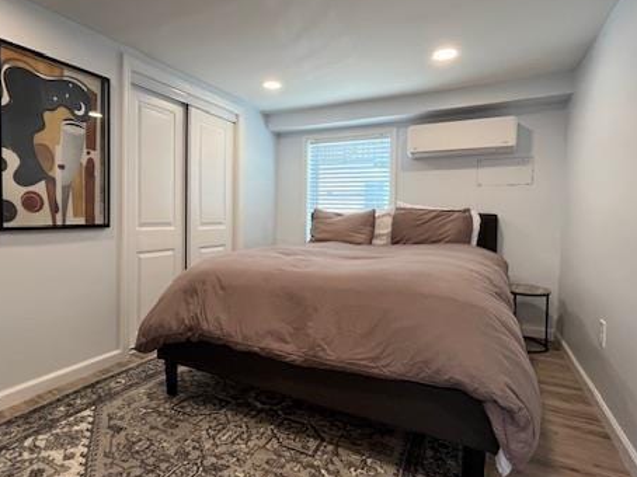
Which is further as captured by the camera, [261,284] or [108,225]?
[108,225]

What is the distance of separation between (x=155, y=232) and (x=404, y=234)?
2113 mm

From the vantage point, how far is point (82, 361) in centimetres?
231

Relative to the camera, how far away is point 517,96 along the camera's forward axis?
327cm

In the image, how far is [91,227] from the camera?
2.29 m

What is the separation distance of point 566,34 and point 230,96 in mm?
2677

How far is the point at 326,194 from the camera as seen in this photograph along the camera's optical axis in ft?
14.3

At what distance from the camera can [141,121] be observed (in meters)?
2.69

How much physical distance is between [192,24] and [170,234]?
5.27 feet

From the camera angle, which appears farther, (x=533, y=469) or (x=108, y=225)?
(x=108, y=225)

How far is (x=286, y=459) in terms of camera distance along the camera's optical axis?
1.60 m

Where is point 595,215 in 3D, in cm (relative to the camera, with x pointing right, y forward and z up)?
(160, 238, 14)

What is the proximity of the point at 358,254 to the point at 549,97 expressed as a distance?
217cm

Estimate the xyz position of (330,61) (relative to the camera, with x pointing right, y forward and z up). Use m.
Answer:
(0.07, 2.82, 1.35)

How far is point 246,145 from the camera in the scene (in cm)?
388

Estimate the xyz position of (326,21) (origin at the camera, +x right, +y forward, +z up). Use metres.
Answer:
(0.03, 2.24, 1.31)

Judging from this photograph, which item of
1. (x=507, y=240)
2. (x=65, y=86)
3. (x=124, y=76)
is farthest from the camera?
(x=507, y=240)

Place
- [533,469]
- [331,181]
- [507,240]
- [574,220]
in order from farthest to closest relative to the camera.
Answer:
[331,181] > [507,240] > [574,220] > [533,469]

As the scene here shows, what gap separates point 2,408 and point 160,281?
1300mm

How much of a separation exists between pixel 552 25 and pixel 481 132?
1.11 metres

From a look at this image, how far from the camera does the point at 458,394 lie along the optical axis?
1437 millimetres

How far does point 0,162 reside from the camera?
179cm

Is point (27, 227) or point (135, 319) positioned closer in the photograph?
point (27, 227)
